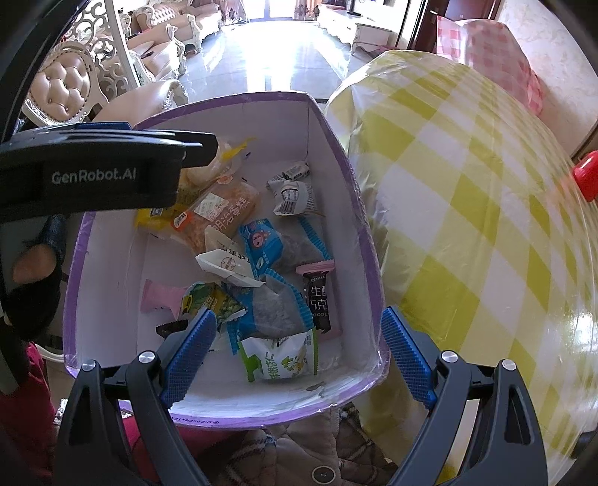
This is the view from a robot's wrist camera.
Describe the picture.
A gripper with blue pads is held over an open white box of small wrapped snacks, next to a table with a checked cloth.

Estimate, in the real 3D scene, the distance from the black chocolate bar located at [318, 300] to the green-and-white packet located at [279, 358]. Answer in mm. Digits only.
73

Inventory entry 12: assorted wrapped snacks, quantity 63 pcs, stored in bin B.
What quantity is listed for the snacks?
The listed quantity is 63 pcs.

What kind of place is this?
A furnished room in a home

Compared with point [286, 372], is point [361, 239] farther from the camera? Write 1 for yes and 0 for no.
0

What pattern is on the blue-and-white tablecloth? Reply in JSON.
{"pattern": "checked", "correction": "the tablecloth is yellow and white, not blue and white"}

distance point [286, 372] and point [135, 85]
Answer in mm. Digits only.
1756

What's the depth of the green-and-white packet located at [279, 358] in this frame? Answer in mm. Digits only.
193

